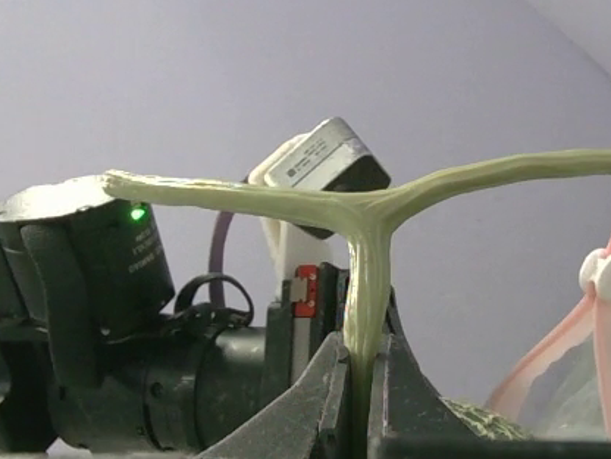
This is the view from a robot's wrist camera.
[INFO] the spot at pixel x=520, y=134 depth from viewpoint: 789 mm
[INFO] front-most of the spot at pixel x=316, y=292, the spot at pixel x=356, y=127: the spot at pixel x=316, y=292
[INFO] 3D distance between the spot at pixel x=511, y=83 and the spot at pixel x=520, y=134: 67 mm
[INFO] camera range to the spot at pixel x=511, y=83: 796 mm
[INFO] Euclidean the spot at pixel x=356, y=127–the spot at pixel x=209, y=131: 168 mm
[INFO] camera-to-spot at pixel x=109, y=93 distance: 737 mm
[INFO] the spot at pixel x=538, y=334 camera depth: 760 mm
